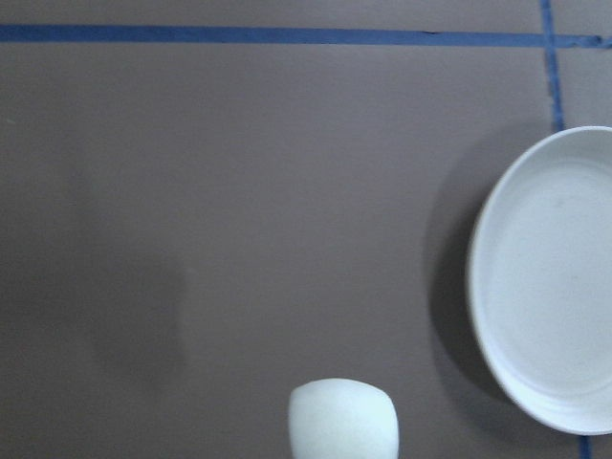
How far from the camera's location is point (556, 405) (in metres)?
0.296

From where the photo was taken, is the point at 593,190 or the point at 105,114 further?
the point at 593,190

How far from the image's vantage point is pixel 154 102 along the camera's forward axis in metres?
0.252

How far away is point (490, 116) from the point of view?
30.9 cm

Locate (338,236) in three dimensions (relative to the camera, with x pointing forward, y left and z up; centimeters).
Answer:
(27.5, -2.0, -0.3)

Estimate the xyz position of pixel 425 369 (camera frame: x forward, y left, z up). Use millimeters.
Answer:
(284, -76, -88)

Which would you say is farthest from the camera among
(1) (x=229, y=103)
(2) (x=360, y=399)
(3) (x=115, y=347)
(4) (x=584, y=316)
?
(4) (x=584, y=316)

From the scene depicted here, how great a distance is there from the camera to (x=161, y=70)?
0.254m

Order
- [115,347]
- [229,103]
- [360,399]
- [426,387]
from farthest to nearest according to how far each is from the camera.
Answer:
[426,387] → [229,103] → [115,347] → [360,399]

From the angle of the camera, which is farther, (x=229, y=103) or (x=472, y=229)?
(x=472, y=229)

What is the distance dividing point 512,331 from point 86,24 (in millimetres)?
322

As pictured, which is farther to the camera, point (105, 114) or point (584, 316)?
point (584, 316)

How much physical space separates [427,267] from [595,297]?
133mm

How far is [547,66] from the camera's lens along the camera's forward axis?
0.325 metres

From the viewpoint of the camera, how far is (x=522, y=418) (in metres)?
0.301

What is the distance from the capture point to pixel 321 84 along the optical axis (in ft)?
0.913

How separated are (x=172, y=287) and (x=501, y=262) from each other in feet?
0.693

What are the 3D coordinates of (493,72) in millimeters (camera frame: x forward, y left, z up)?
(312, -132, 112)

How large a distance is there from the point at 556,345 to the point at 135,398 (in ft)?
0.897

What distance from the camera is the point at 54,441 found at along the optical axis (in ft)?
0.749

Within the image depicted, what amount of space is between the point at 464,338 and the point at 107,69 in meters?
0.272

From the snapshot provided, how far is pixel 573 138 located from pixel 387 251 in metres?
0.148

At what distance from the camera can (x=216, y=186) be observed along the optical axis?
0.258 meters
